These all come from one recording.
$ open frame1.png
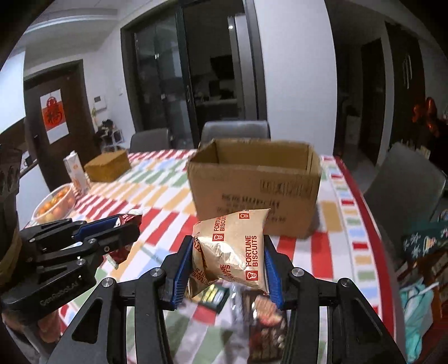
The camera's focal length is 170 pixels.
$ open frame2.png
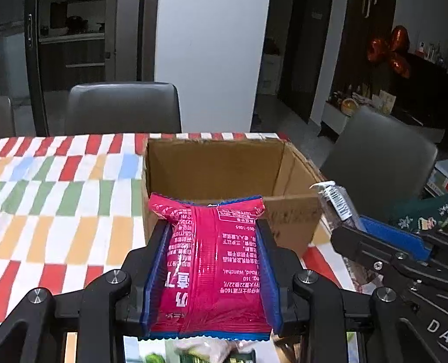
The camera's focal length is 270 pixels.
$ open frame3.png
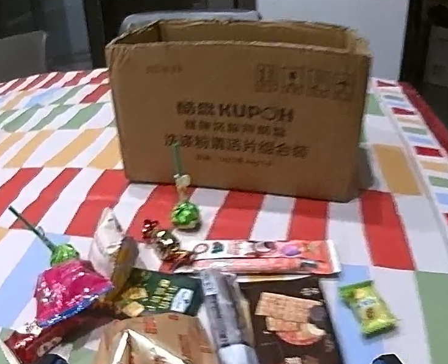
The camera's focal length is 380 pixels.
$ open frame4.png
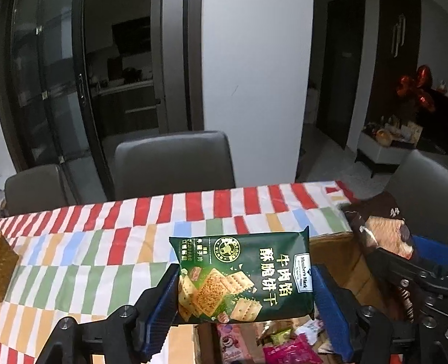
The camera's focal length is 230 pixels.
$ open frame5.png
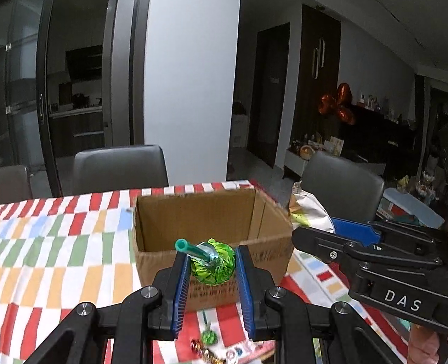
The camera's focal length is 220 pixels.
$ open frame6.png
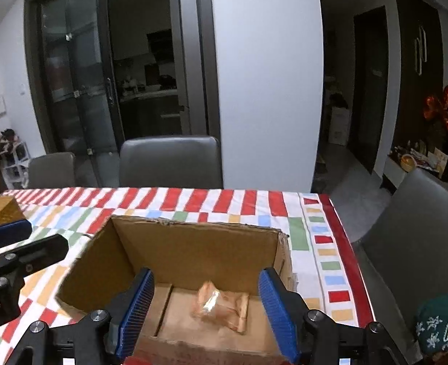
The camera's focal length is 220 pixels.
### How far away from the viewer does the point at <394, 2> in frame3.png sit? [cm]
124

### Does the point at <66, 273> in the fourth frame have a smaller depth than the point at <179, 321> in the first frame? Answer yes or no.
no

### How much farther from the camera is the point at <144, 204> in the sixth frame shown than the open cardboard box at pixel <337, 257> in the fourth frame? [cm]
31

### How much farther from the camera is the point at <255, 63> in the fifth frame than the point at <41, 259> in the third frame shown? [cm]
297

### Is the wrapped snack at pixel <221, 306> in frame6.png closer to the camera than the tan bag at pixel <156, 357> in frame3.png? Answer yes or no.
no

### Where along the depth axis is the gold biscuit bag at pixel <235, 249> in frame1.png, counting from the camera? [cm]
9

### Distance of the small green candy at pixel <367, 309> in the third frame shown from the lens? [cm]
23

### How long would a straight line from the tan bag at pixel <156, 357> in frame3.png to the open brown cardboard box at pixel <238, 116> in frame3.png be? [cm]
21

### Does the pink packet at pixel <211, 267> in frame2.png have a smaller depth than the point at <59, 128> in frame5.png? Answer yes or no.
yes

